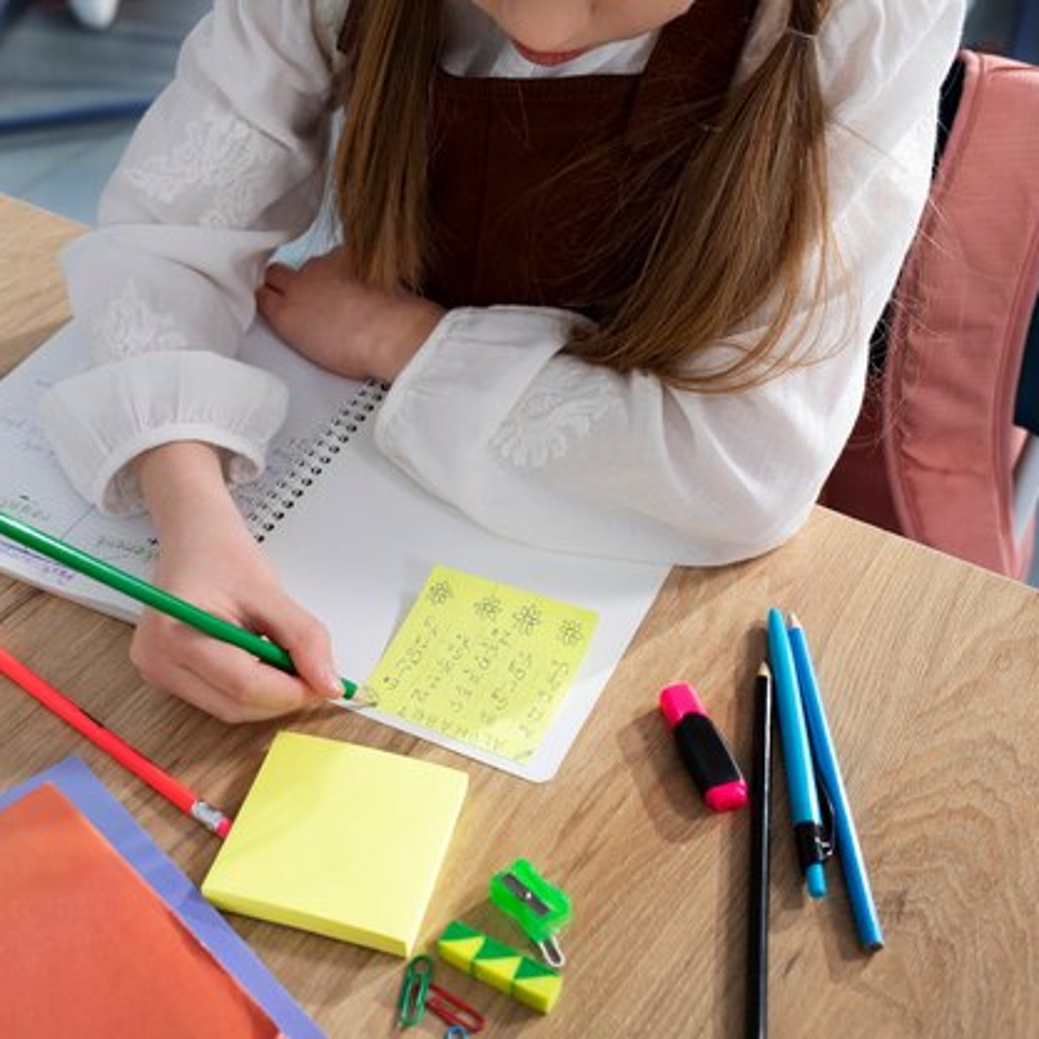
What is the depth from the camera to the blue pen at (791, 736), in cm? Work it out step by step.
Opposite edges: (776, 609), (817, 899)
Real size across the view ≈ 14.8 cm
Apparent size = sqrt((817 - 776)^2 + (899 - 609)^2) = 293 px
Focal length ≈ 1360 px
Distance = focal length * real size / apparent size = 1360 * 14.8 / 293 = 68.7 cm
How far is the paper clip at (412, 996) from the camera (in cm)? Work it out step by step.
Opposite edges: (421, 954), (407, 1029)
Real size across the view ≈ 3.4 cm
Apparent size = sqrt((421 - 407)^2 + (1029 - 954)^2) = 76 px
Distance = focal length * real size / apparent size = 1360 * 3.4 / 76 = 60.8 cm
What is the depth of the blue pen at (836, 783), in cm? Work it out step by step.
Opposite edges: (787, 616), (875, 951)
Real size across the view ≈ 17.3 cm
Apparent size = sqrt((875 - 787)^2 + (951 - 616)^2) = 346 px
Distance = focal length * real size / apparent size = 1360 * 17.3 / 346 = 68.0 cm
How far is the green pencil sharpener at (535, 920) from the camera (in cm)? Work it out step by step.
Opposite edges: (491, 877), (566, 962)
Real size across the view ≈ 5.3 cm
Apparent size = sqrt((566 - 491)^2 + (962 - 877)^2) = 113 px
Distance = focal length * real size / apparent size = 1360 * 5.3 / 113 = 63.8 cm
